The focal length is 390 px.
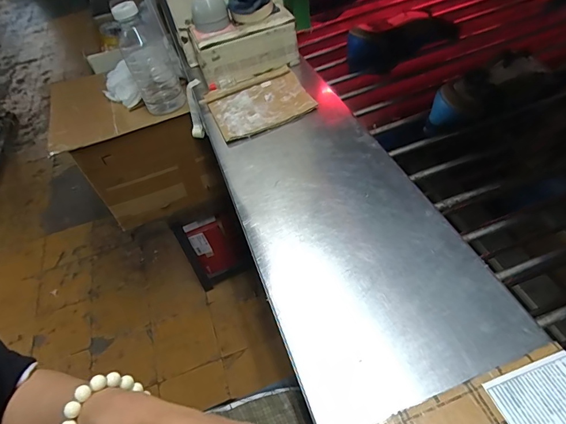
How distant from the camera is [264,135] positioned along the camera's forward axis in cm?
65.8

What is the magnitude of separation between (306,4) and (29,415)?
905 mm

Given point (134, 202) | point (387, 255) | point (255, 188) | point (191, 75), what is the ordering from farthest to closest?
point (134, 202), point (191, 75), point (255, 188), point (387, 255)

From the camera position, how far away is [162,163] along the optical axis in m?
0.97

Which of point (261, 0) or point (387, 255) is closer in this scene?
point (387, 255)

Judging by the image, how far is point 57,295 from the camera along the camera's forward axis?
1.53m

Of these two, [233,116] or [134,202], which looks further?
[134,202]

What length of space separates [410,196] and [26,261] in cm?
178.4

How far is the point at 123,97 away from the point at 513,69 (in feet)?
2.73

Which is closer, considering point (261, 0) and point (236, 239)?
point (261, 0)

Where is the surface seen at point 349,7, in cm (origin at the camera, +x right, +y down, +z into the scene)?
(18.1, -55.6, 106.5)

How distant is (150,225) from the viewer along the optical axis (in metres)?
1.64

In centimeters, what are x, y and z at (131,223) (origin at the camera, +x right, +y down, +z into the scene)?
(-42.2, 3.1, 108.7)

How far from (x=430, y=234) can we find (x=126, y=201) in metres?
0.80

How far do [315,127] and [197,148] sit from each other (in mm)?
411

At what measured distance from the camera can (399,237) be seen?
473 mm

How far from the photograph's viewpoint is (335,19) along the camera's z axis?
1013 millimetres

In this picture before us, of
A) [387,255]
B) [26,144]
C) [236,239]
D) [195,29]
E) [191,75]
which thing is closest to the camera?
[387,255]

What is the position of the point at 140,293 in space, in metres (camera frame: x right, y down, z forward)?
(-0.543, 0.310, 1.490)

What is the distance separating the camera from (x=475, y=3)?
3.084ft

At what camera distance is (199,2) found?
2.359ft

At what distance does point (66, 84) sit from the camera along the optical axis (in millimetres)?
1122

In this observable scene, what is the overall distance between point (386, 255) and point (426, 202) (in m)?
0.10
